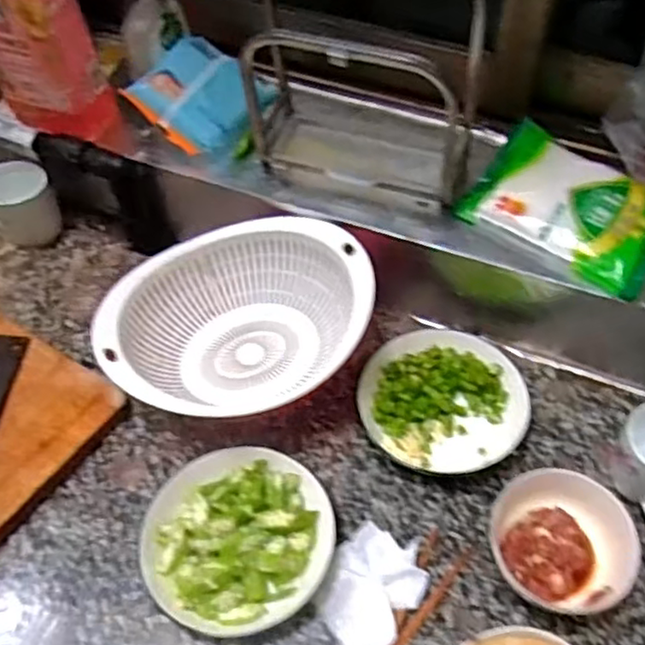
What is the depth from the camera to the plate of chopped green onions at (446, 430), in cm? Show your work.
Edge pixels: (356, 403), (530, 403)
Physical size across the line of sight: about 18.9 cm
Size in the image = 530 - 356 = 174 px
Focal length: about 670 px
Depth = focal length * physical size / size in the image = 670 * 18.9 / 174 = 72.8 cm
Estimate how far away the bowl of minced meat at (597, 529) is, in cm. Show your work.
Edge pixels: (489, 541), (640, 542)
Physical size across the line of sight: about 13.9 cm
Size in the image = sqrt((640 - 489)^2 + (542 - 541)^2) = 151 px
Depth = focal length * physical size / size in the image = 670 * 13.9 / 151 = 61.7 cm
